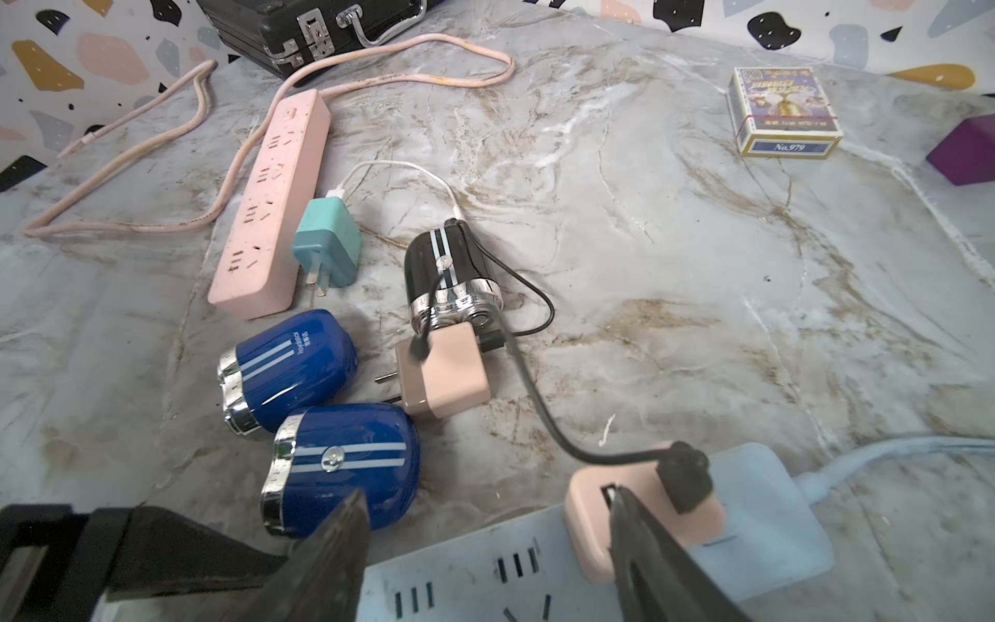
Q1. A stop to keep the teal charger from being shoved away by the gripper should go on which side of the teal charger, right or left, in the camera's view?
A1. Left

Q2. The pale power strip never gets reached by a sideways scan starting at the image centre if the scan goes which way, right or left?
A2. Right

